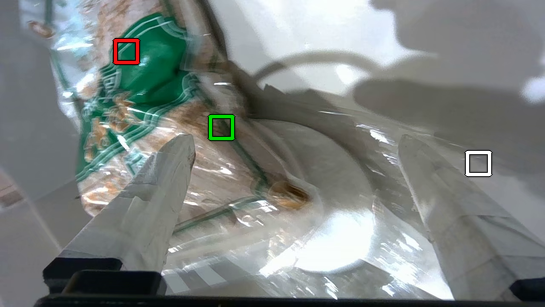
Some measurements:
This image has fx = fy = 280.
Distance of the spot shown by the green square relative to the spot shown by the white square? 0.142 meters
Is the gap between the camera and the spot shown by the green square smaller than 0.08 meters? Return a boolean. False
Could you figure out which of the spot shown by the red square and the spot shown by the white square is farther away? The spot shown by the red square
